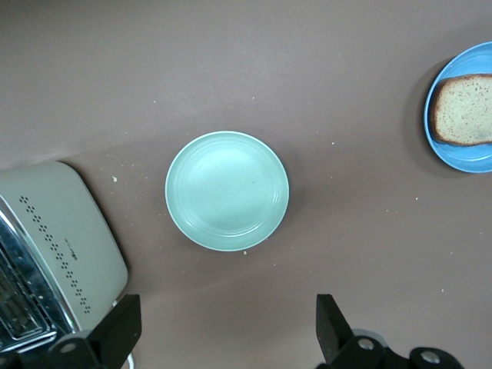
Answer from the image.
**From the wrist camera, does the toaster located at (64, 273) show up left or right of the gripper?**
left

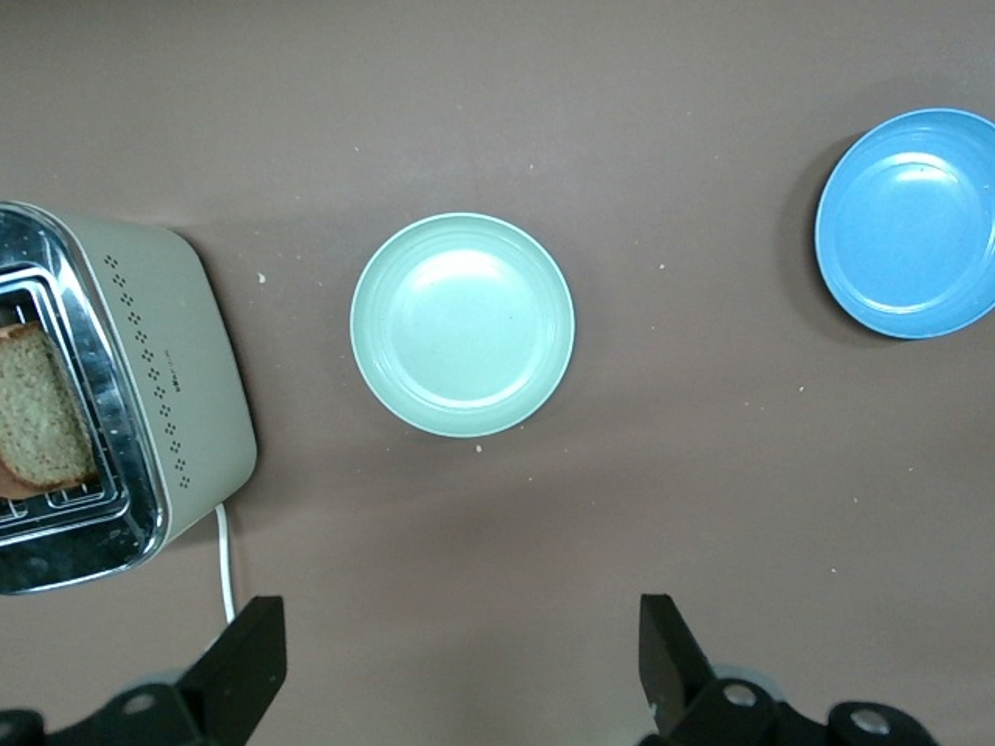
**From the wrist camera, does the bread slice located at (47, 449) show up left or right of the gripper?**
left

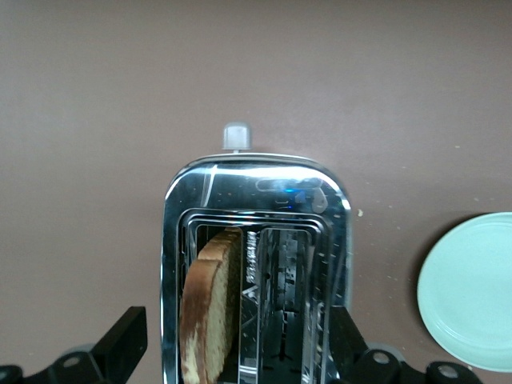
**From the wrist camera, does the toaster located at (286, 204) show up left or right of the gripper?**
right

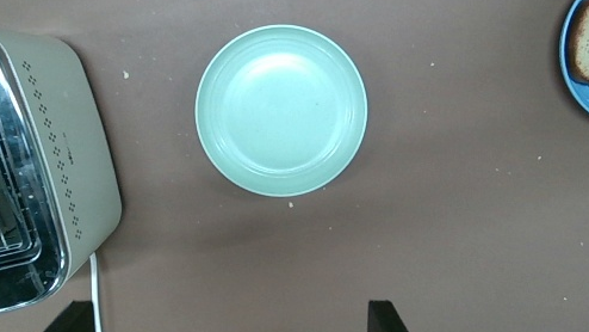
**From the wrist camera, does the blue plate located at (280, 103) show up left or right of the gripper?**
right

